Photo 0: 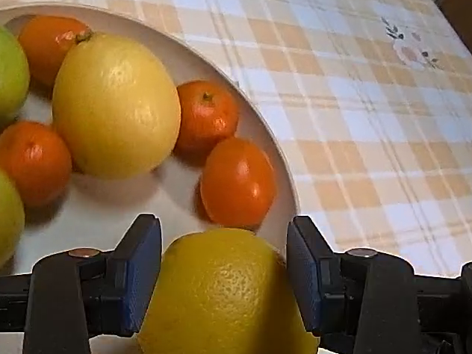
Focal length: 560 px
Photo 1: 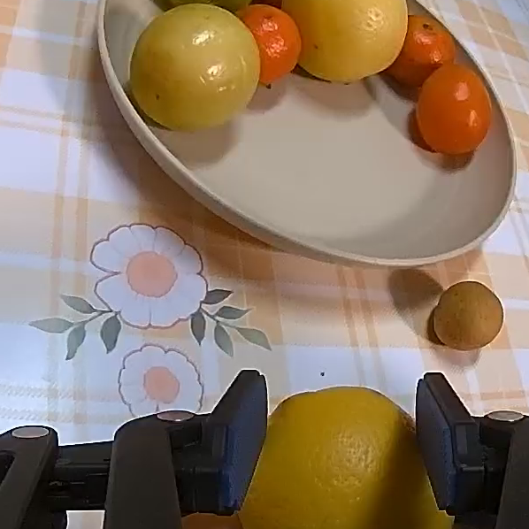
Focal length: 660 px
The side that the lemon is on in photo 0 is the left.
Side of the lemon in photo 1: right.
